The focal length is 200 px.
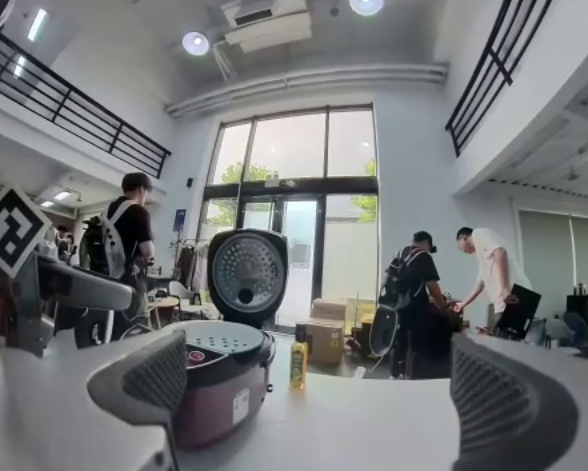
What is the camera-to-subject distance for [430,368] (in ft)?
5.12

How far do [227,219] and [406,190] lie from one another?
3.31 metres

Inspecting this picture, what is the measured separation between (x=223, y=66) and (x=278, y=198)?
3252mm

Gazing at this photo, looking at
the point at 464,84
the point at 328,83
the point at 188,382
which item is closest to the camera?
the point at 188,382

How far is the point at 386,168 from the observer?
2960 millimetres

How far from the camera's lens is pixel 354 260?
311.0 cm

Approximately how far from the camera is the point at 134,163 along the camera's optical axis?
12.119 ft

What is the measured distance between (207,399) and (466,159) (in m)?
3.27

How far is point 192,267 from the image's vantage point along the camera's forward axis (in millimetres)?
3197

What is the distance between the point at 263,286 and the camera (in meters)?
0.56

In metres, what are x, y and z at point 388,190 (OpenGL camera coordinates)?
(1.464, 0.717, -2.886)

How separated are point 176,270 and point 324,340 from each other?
2.57 meters

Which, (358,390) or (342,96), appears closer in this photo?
(358,390)

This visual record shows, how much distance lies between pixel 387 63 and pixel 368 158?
1.88m

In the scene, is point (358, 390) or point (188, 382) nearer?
point (188, 382)

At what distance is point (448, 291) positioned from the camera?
2305mm

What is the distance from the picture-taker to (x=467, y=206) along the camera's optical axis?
240.1 cm

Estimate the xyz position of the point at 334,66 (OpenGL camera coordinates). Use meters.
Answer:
(0.694, 3.217, -3.106)

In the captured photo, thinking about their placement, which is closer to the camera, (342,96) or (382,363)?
(382,363)

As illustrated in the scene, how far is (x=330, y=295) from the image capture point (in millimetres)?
3114

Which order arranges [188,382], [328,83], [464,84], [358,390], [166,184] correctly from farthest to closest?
[166,184]
[328,83]
[464,84]
[358,390]
[188,382]

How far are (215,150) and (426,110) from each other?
14.806ft

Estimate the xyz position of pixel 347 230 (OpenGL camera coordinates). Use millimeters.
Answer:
(884, 91, -3253)
